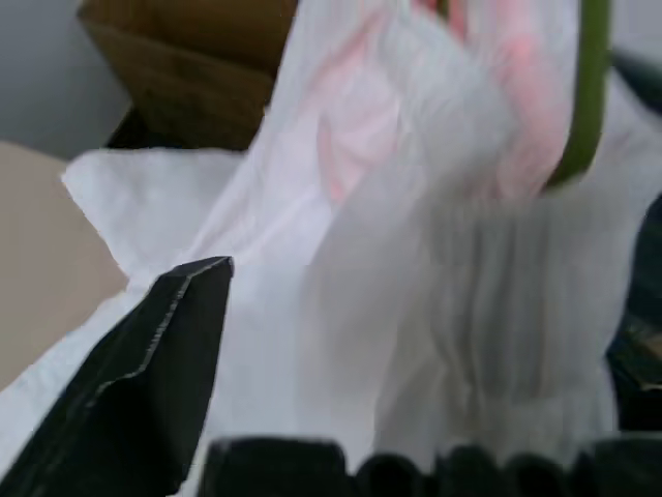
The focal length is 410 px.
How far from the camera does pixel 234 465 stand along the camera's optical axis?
4.8 centimetres

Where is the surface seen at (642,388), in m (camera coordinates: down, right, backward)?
(0.024, 0.052, -0.067)

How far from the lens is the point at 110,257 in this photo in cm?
29.6

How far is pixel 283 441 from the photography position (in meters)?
0.05

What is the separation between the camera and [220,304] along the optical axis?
94mm

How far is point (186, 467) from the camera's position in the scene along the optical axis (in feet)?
0.24

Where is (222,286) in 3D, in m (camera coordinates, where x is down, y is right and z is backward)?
(0.009, -0.024, -0.096)

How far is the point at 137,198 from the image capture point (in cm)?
32.2

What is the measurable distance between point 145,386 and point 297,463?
0.03 meters

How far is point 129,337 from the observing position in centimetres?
6.5

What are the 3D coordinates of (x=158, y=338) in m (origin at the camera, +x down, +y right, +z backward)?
(0.015, -0.027, -0.065)

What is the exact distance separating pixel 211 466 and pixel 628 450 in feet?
0.17

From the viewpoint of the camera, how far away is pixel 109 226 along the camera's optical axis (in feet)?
1.01

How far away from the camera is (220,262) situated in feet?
0.31

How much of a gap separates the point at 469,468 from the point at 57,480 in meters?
0.05
